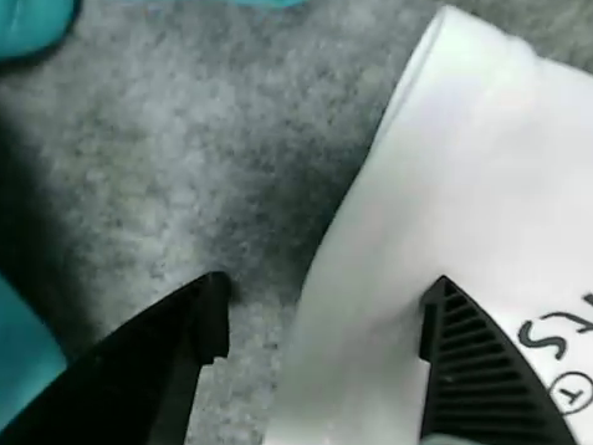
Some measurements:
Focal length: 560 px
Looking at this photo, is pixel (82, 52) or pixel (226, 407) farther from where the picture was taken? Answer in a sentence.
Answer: Between pixel (82, 52) and pixel (226, 407), the more distant from the lens is pixel (226, 407).
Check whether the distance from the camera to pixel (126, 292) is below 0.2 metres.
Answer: yes
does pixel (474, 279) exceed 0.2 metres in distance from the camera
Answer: no
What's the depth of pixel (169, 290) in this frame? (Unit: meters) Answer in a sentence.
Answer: The distance between the camera and pixel (169, 290) comes out to 0.114 metres.
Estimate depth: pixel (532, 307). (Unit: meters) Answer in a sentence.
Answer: The depth of pixel (532, 307) is 0.119 metres.
